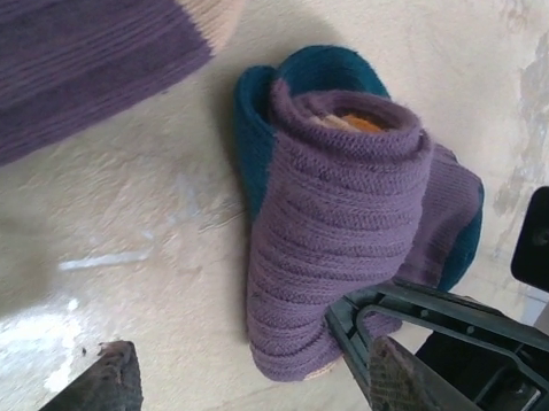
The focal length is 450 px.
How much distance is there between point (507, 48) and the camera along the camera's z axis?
269mm

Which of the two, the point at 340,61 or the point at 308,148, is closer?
the point at 308,148

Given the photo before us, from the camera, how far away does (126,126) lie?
106mm

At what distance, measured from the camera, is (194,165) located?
12.5cm

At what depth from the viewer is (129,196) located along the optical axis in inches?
4.41

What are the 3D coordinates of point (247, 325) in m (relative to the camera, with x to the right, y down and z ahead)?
(-0.010, 0.043, 0.160)

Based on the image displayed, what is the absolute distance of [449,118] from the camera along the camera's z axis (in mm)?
237

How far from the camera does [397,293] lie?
15.2 centimetres

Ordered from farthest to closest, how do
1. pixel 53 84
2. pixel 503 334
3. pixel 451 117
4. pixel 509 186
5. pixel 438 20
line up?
1. pixel 509 186
2. pixel 451 117
3. pixel 438 20
4. pixel 503 334
5. pixel 53 84

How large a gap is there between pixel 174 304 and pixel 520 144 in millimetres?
303

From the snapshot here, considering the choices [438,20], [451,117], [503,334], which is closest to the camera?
[503,334]

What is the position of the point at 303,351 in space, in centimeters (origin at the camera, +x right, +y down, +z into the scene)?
(1.0, 4.9, 14.9)

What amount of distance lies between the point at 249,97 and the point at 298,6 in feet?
0.12

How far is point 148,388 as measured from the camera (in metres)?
0.13

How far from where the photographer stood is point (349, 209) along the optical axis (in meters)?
0.12

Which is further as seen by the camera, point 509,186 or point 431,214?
point 509,186

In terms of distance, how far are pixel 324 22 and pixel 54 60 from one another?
0.10 meters

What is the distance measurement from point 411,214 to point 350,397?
15.1 centimetres

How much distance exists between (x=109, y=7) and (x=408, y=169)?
79mm

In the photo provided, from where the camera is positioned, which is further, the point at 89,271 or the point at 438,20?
the point at 438,20

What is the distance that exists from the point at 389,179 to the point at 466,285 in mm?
254

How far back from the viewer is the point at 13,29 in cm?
7.3

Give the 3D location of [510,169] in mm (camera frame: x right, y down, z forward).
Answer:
(172, -26, 336)
